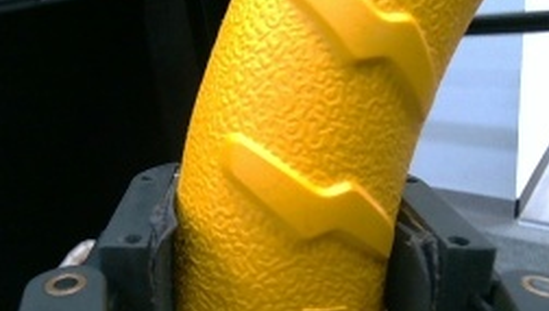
Depth to pixel 467,75, please.
A) 0.87 m
B) 3.02 m
C) 0.47 m
D) 1.62 m
Answer:
D) 1.62 m
Which object has the greater depth, pixel 210,14 or pixel 484,203?
A) pixel 210,14
B) pixel 484,203
Answer:
B) pixel 484,203
Looking from the camera, how much further away is pixel 105,57 than pixel 395,103?
A) 3.23 m
B) 2.06 m
C) 5.07 m
D) 1.31 m
Answer:
D) 1.31 m
What's the range from the camera to pixel 46,140?
A) 2.36 m
B) 1.29 m
Answer:
B) 1.29 m
Determine the distance from pixel 210,14 to pixel 395,103.
A) 0.76 m
B) 1.47 m
C) 0.39 m
Answer:
B) 1.47 m
Measure pixel 46,140 to pixel 467,75, straight line.
A) 2.10 m
B) 1.33 m
Answer:
B) 1.33 m
Pixel 391,205 is how far from the camera?
A) 0.17 m
B) 0.08 m
C) 0.35 m
D) 0.73 m
Answer:
B) 0.08 m
